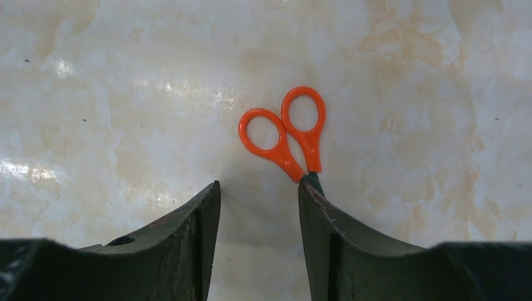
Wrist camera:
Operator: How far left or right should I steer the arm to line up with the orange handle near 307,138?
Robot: right by 2.7 cm
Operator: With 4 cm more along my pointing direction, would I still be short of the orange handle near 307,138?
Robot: nope
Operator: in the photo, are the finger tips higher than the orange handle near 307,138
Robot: nope
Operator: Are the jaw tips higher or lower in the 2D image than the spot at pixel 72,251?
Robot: higher
